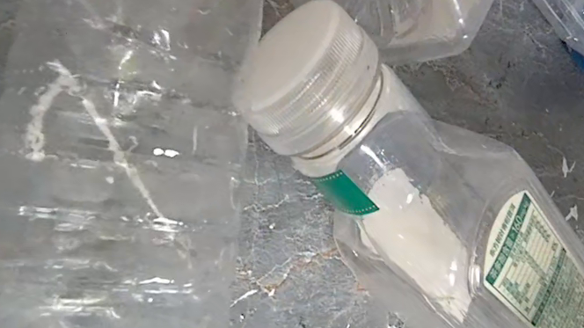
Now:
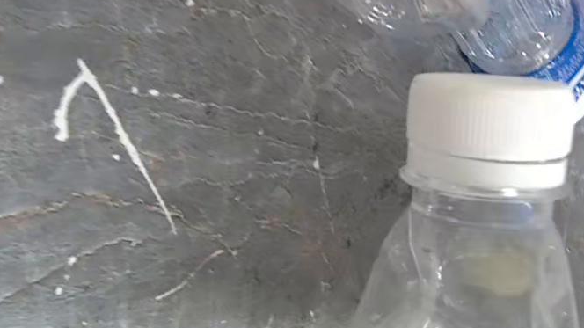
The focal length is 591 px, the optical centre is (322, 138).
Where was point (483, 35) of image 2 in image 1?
[583, 12]
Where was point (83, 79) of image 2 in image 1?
[62, 85]
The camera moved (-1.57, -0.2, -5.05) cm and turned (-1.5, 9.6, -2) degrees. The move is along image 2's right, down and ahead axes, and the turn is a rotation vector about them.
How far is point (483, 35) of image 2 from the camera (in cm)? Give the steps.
Match in image 1: (583, 12)
Lens distortion: small, but non-square pixels can throw off triangulation
Depth by eye ≈ 30.1 cm
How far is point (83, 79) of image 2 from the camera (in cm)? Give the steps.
Match in image 1: (62, 85)
Lens distortion: small
Corrected for the turn = (62, 85) rotated by (1.5, -9.6, 2) degrees = (-65, 52)
Disparity in x = -65 − 83 = -148 px
Pixels from centre = -65 − 322 = -387 px
Depth = (focal length × move right − pixels from centre × move ahead) / disparity = (591 × (-1.57) − (-387) × (-5.05)) / (-148) = (-927.87 − 1954.35) / (-148) = -2882.22 / (-148) = 19.5 cm
